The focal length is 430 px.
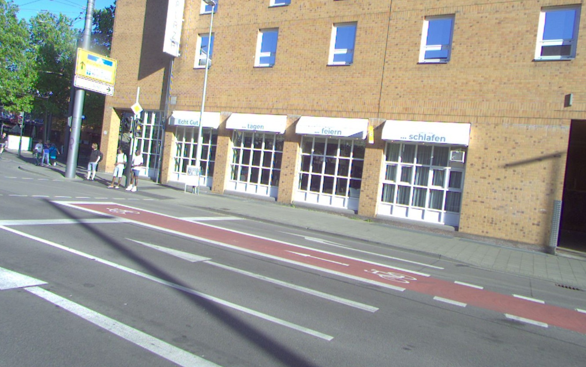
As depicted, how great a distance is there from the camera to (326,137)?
18.7m

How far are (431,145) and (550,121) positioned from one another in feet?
12.7

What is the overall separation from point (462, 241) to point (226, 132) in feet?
38.8

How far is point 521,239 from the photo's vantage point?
14.9m

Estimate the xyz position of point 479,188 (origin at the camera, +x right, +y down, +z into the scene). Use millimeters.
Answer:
(6639, 155, 15597)

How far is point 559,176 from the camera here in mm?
14478

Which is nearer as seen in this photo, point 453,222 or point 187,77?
point 453,222

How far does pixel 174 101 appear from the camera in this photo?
25999mm

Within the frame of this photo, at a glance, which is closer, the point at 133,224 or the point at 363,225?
the point at 133,224

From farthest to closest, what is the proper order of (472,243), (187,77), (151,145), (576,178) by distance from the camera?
(576,178), (151,145), (187,77), (472,243)

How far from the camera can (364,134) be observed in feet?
57.3

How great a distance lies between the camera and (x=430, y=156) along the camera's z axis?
16820mm

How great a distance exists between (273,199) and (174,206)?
5496mm

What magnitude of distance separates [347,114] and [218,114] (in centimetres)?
688

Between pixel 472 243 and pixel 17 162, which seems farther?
pixel 17 162

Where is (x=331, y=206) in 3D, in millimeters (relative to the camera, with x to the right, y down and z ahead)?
(1627, 925, 18553)

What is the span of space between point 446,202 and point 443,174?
1003 millimetres

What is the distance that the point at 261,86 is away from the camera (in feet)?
66.5

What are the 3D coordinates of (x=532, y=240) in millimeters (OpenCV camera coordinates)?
(8001, 1818, 14771)

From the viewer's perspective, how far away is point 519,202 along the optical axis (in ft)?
49.2

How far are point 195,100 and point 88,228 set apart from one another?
14.7m

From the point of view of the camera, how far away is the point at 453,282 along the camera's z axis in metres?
8.57

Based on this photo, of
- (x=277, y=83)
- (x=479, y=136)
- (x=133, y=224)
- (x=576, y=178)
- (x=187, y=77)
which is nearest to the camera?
(x=133, y=224)
